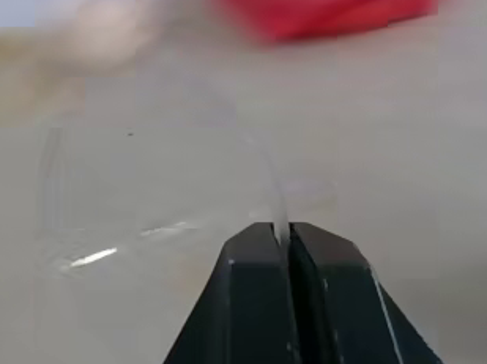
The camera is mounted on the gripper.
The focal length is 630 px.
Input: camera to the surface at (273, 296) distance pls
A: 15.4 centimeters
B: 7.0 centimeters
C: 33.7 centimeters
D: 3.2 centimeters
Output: B
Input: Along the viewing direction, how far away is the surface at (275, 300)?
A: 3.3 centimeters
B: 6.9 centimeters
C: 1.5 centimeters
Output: B
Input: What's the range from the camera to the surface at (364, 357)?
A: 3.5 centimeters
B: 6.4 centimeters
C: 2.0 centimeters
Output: B
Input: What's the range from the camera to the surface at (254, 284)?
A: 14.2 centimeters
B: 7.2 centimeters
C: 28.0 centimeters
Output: B
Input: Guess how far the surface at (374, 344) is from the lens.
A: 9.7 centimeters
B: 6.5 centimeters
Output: B
